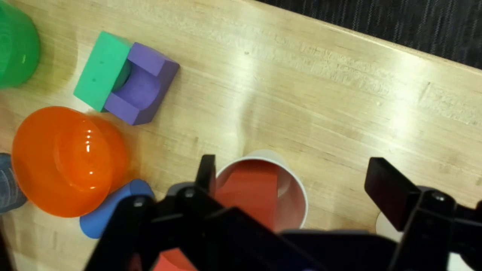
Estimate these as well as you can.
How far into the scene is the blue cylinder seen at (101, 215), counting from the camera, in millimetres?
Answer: I'd estimate 297 mm.
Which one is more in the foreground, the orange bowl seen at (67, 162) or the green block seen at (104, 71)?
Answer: The closer one is the green block.
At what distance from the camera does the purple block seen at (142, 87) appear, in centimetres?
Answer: Somewhere near 29.4 cm.
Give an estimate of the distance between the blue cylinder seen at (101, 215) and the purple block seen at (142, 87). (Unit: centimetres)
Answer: It's about 14.4 cm.
